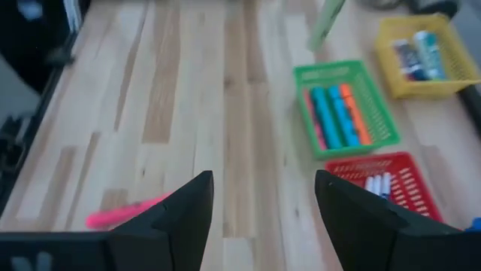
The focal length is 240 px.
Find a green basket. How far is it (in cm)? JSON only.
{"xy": [328, 74], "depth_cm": 39.9}
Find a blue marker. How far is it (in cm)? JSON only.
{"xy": [325, 117], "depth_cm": 37.6}
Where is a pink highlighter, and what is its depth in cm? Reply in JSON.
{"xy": [102, 219], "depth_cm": 32.2}
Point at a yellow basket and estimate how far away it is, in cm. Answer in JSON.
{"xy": [398, 28], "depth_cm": 44.3}
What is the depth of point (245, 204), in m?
0.340
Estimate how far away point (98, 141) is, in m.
0.397
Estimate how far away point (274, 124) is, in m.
0.400
